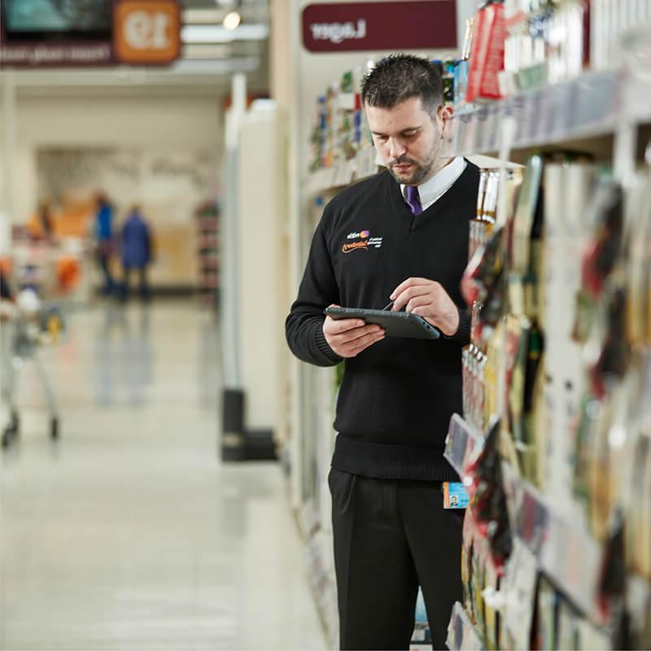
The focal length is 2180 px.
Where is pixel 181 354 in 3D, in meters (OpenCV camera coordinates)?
(-1.71, 0.34, 25.93)

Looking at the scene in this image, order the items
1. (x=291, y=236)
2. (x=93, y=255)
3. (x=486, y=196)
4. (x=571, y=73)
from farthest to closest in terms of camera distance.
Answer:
(x=93, y=255) → (x=291, y=236) → (x=486, y=196) → (x=571, y=73)

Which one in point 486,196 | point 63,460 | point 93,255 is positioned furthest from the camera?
point 93,255

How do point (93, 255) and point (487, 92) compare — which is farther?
point (93, 255)

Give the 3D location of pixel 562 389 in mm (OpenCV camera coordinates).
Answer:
(307, 83, 2825)

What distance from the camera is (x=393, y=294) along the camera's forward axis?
453cm

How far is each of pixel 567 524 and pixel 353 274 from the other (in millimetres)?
2162

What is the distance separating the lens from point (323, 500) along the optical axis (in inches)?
332

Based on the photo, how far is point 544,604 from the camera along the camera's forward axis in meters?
3.16

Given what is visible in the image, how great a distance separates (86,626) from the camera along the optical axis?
26.6 ft

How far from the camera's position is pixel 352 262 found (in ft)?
15.8

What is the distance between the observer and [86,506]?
1159cm

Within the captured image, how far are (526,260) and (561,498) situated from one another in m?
0.39

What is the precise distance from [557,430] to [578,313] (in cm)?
22

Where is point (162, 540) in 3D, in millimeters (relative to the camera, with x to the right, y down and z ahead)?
(-774, 1021, 10353)

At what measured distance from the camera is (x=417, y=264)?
15.3 ft

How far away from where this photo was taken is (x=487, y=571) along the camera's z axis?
12.1 ft

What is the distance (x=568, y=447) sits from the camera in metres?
2.77

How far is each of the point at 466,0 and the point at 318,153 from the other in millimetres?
1341

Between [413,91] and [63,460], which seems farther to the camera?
[63,460]

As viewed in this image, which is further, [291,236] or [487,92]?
[291,236]

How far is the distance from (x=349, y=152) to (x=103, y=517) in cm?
465

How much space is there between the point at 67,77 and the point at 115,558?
3298 centimetres
